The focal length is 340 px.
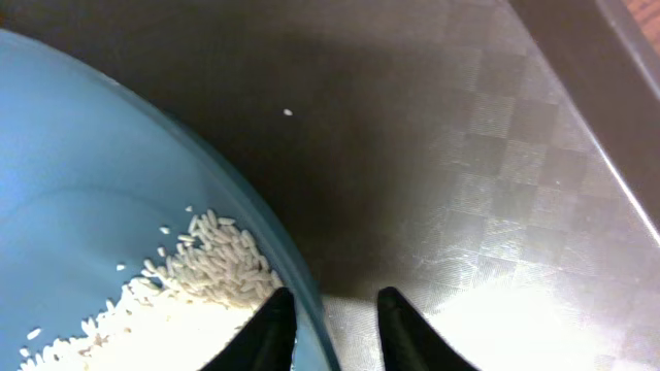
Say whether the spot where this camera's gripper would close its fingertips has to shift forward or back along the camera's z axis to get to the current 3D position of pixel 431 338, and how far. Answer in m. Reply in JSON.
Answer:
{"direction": "back", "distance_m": 0.032}

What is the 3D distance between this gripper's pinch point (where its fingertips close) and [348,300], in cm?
2.4

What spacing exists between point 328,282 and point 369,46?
80 millimetres

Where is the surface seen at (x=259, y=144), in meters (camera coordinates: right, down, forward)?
(-0.025, -0.014, 0.115)

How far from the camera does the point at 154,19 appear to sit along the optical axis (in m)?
0.114

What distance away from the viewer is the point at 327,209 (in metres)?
0.115

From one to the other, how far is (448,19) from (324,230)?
0.078 meters

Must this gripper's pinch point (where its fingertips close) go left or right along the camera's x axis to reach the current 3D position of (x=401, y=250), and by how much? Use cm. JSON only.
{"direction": "right", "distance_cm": 2.4}

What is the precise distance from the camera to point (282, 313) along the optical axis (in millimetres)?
77

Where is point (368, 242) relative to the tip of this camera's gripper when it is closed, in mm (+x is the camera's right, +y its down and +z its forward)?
(13, -14, 19)

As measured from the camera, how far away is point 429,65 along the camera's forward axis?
0.341 feet

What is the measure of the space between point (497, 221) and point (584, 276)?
33mm

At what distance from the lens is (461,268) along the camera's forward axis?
0.111 meters

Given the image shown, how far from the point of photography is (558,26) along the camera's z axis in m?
0.098

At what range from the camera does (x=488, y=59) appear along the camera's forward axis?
0.333 feet

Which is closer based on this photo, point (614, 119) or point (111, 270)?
point (614, 119)

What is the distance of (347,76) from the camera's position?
0.354 ft

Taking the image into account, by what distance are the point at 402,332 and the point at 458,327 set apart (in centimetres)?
5.9

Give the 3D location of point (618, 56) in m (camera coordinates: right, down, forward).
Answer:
(0.084, -0.038, 0.097)

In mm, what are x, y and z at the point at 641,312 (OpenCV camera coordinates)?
(98, 40, 105)

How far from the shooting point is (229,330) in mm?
119

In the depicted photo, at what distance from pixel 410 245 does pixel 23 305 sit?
0.508 feet

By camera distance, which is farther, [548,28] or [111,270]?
[111,270]

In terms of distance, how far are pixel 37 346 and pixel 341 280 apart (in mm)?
127

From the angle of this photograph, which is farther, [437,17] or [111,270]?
[111,270]
